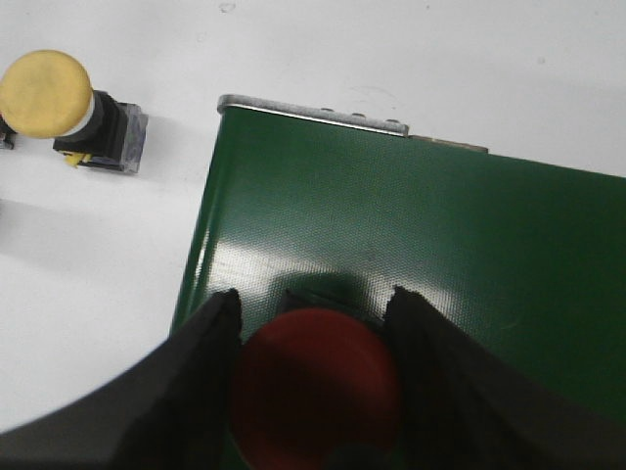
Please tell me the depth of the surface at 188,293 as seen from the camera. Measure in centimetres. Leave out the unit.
19.0
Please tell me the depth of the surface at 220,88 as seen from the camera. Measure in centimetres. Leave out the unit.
27.5
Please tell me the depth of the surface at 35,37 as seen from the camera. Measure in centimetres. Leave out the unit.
28.3
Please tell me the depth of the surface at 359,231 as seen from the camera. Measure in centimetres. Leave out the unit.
19.1
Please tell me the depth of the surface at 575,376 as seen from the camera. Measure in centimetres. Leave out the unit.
18.0
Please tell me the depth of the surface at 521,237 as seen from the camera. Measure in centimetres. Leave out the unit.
18.8
